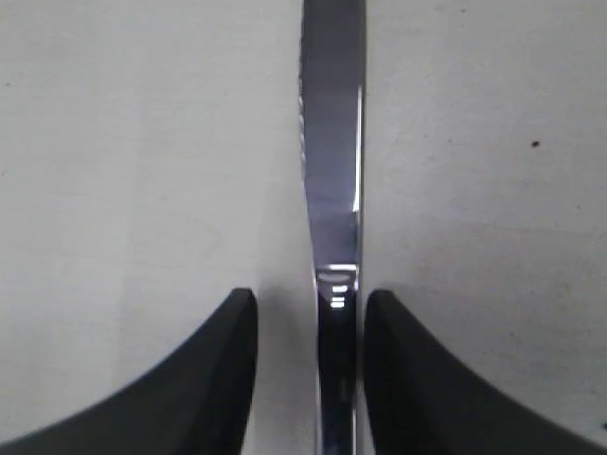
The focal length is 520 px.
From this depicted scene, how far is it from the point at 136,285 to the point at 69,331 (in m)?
0.025

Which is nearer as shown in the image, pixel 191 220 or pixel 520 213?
pixel 520 213

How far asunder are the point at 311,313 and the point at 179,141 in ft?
0.200

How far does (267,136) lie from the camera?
0.462 ft

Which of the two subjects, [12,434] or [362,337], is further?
[12,434]

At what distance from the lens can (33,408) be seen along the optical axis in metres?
0.155

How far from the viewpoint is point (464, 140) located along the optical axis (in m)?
0.128

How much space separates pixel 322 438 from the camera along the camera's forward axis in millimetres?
131

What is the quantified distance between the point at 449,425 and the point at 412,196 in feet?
0.232

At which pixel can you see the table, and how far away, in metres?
[119,122], 0.153 metres

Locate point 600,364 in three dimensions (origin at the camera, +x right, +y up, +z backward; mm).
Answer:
(65, -30, -119)

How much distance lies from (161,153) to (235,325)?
6.9 cm

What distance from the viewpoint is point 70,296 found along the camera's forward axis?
0.154 meters

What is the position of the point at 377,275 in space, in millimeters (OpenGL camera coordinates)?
(19, -12, -132)

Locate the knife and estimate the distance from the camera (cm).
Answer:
(333, 176), 13.5 cm

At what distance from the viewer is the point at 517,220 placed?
12.4 cm

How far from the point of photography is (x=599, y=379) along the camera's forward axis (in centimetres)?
11.9

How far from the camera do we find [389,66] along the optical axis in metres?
0.134
